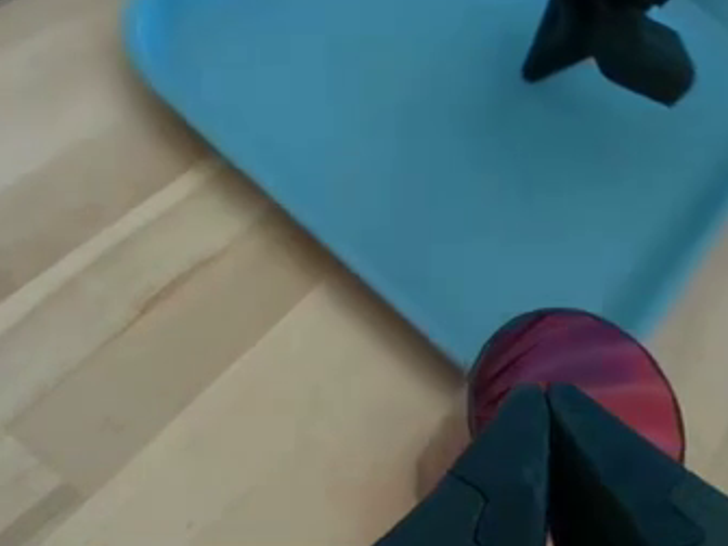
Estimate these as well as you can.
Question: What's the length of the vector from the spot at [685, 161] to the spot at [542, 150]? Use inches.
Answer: 4.7

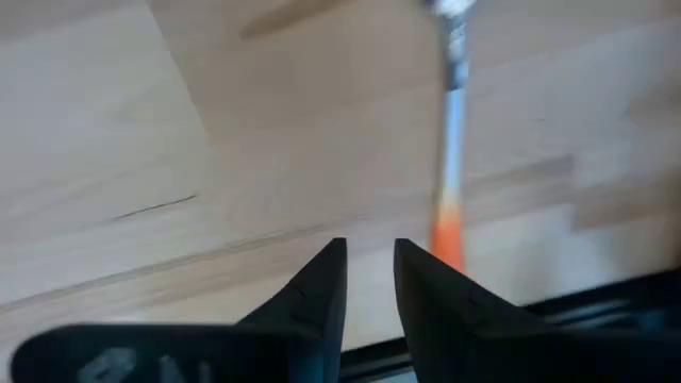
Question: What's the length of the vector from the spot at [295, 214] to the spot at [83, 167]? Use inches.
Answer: 3.1

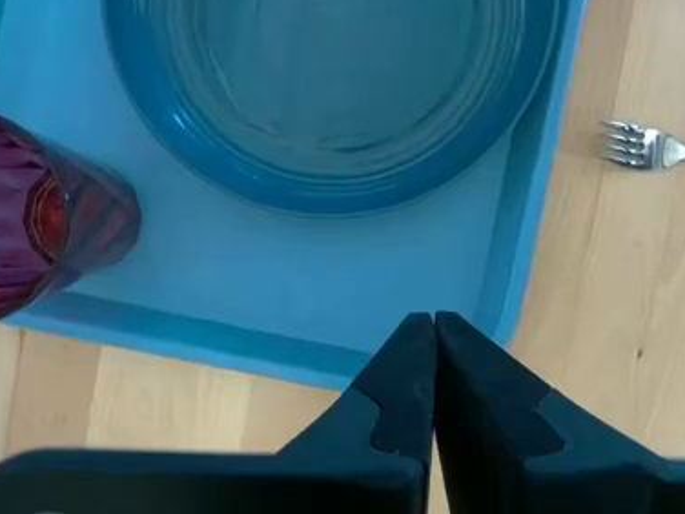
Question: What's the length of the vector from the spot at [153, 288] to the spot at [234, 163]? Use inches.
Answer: 3.6

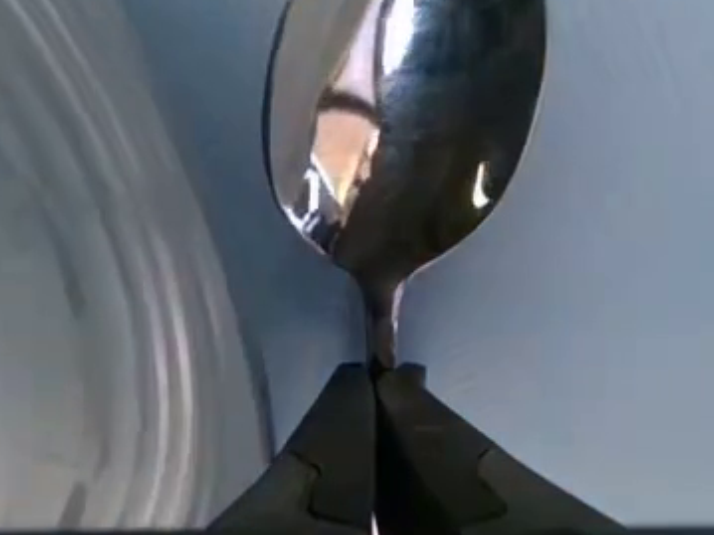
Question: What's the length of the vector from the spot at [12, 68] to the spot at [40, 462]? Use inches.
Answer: 2.9

